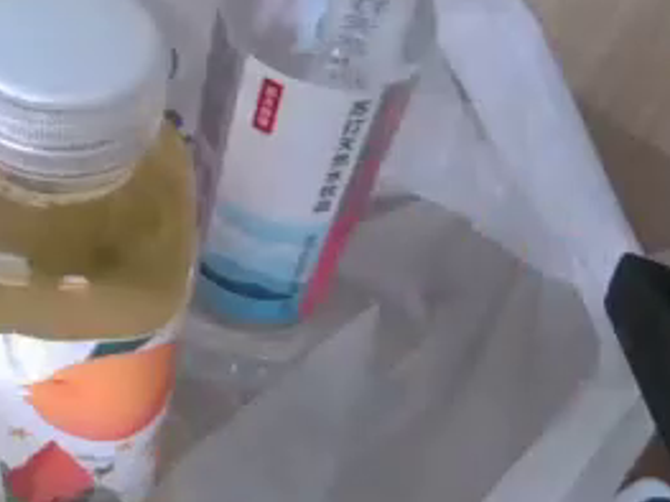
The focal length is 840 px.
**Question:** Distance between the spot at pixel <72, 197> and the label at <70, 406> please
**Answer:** Roughly 5.9 cm

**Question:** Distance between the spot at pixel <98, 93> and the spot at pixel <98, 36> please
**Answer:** Roughly 1.5 cm

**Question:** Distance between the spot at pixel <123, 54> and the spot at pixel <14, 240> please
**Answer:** Roughly 4.4 cm

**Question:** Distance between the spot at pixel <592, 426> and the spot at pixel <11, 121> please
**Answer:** Roughly 21.9 cm

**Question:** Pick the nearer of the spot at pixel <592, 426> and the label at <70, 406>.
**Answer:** The label at <70, 406>

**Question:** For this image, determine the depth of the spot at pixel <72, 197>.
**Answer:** Roughly 16.5 cm

